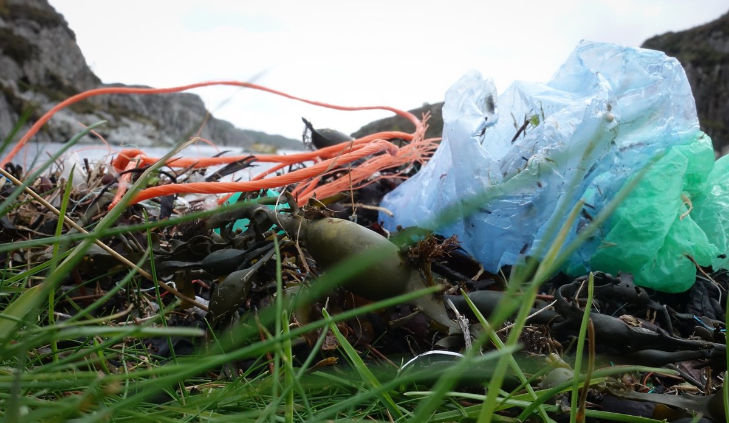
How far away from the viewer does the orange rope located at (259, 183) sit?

approximately 13.2 inches

